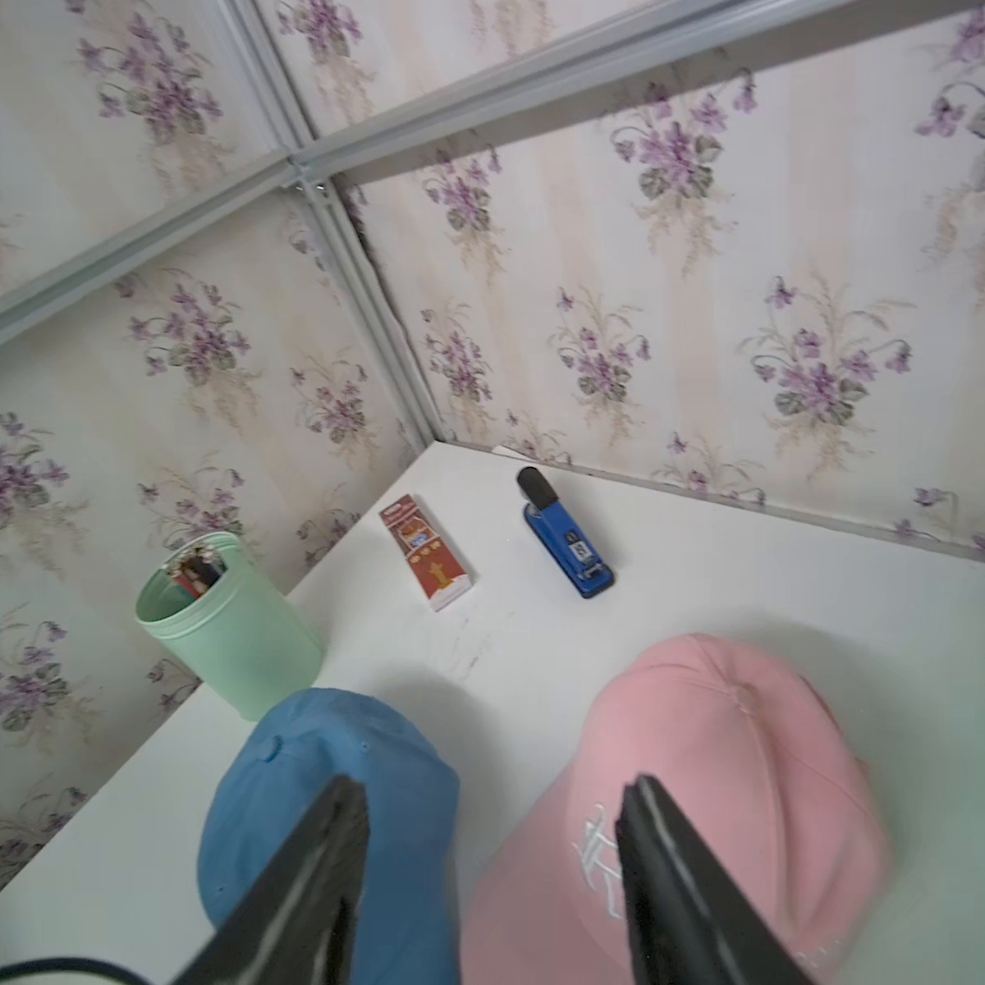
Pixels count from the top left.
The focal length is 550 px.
From the fingertips, the distance to the cap at pixel x=708, y=716 comes to 253 mm.
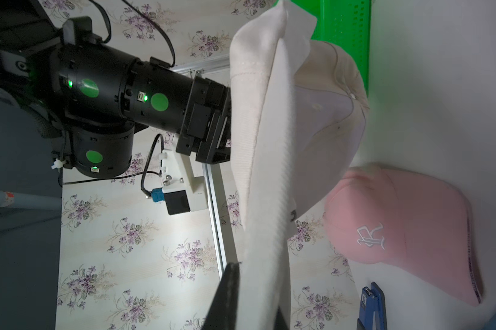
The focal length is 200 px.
From the fingertips, the distance to the pink cap at pixel x=397, y=216 comes to 311 mm.
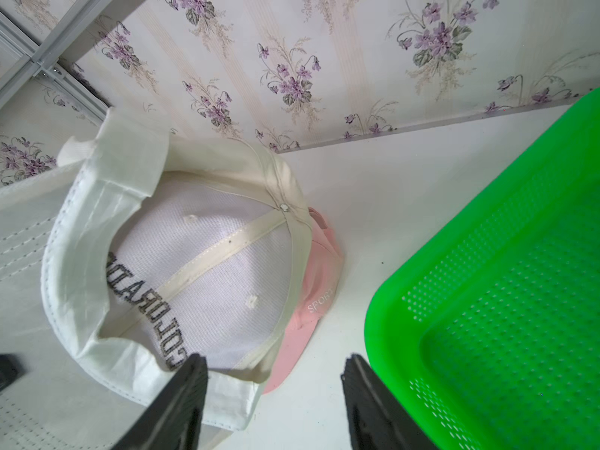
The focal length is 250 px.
From the fingertips, the distance to the white baseball cap at pixel x=158, y=278 comes to 90 mm.
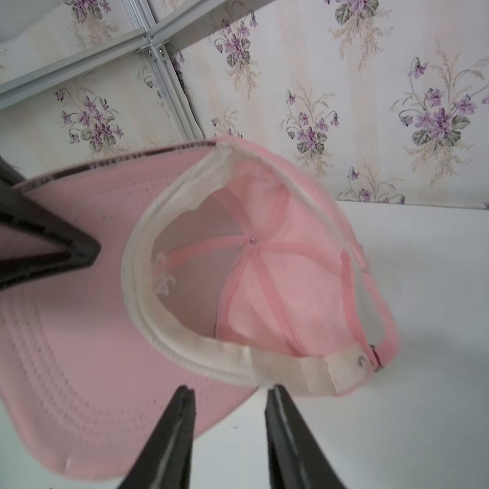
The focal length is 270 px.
From the fingertips, the distance to the pink baseball cap at pixel x=77, y=352 comes to 113 mm.
